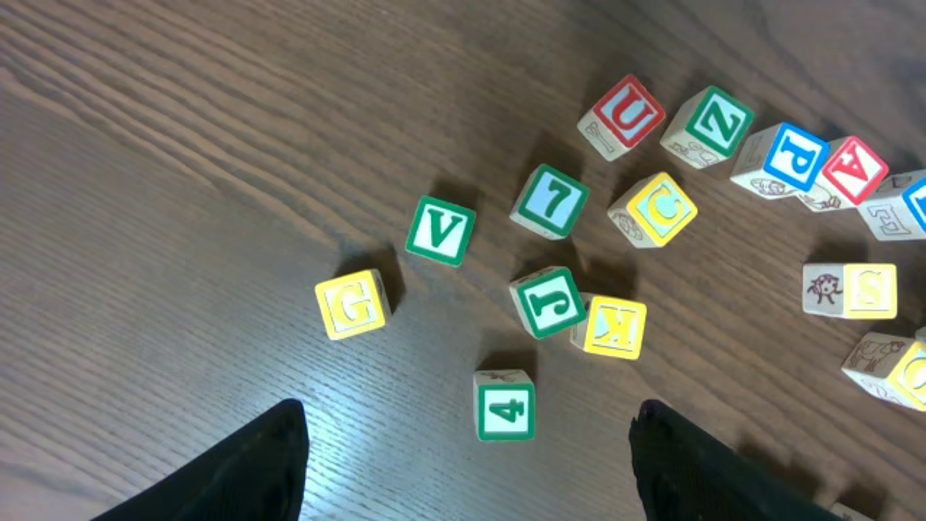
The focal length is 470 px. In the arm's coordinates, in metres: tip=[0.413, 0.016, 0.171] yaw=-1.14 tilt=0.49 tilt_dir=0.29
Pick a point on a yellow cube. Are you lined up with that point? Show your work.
Yellow cube: pixel (352, 294)
Where the gripper would land: (441, 327)
Error right in the image ≈ -0.046 m
Error up in the image ≈ 0.019 m
Image right, in the arm's axes = (cos(yaw), sin(yaw)) = (cos(-1.14), sin(-1.14)) = (0.418, -0.909)
Image up, in the arm's axes = (-sin(yaw), cos(yaw)) = (0.909, 0.418)
Move = error right × image right + error up × image up = -0.046 × (0.418, -0.909) + 0.019 × (0.909, 0.418) = (-0.002, 0.050) m
New position = tip + move = (0.413, 0.016) + (-0.002, 0.050) = (0.411, 0.066) m
Distance to move = √((-0.002)² + 0.050²) = 0.050 m
Lined up (within 0.02 m)? 0.050 ≥ 0.02, so no
